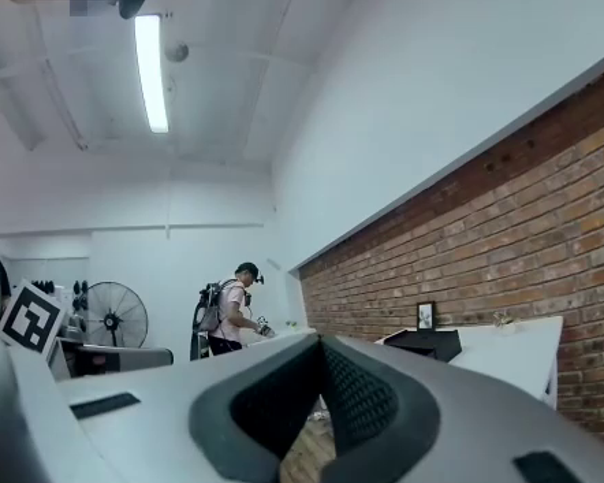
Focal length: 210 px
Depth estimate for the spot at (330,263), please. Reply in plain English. Around 1.89 m.
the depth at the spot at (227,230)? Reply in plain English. 2.67 m from the camera.
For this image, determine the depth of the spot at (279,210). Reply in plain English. Close to 2.77 m.
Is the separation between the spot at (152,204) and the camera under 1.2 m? No
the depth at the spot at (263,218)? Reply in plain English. I'd say 2.87 m.
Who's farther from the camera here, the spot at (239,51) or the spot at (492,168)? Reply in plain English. The spot at (239,51) is farther.
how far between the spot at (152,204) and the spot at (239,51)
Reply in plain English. 2.10 m
